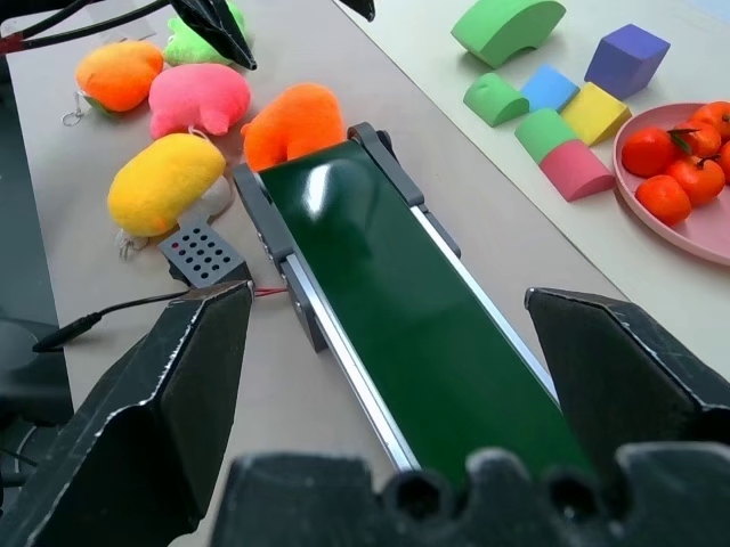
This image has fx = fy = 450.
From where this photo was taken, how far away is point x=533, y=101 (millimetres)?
About 459 millimetres from the camera.
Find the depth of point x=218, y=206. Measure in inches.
15.6 inches.
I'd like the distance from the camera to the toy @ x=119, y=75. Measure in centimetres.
Its depth is about 45.2 centimetres.
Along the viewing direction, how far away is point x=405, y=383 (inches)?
About 9.7 inches.
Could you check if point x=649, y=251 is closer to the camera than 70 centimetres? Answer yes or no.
yes
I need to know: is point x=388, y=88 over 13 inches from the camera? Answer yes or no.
yes
